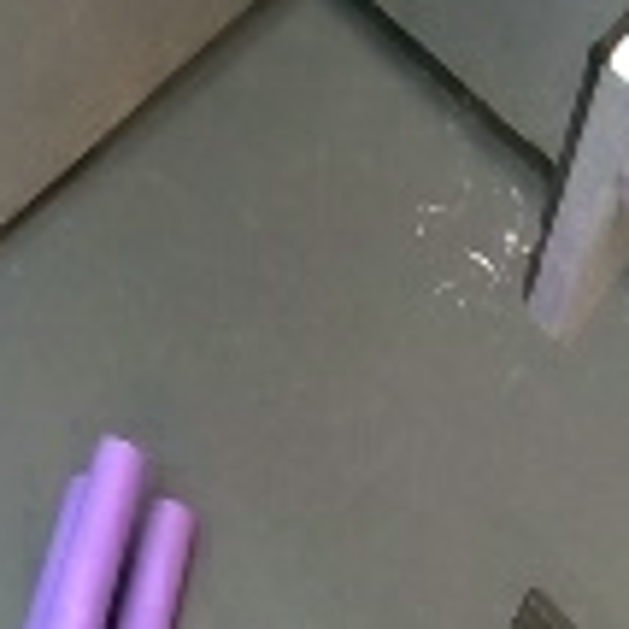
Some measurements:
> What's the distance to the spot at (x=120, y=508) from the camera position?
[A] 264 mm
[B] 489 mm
A
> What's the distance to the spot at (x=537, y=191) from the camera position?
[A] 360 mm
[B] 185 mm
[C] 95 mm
A
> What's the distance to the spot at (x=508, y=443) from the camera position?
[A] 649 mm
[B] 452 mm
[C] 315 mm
C
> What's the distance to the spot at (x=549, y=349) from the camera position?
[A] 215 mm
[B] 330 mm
B
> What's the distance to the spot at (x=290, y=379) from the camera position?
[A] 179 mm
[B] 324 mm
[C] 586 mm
B
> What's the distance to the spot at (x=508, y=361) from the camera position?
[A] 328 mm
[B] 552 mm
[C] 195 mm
A
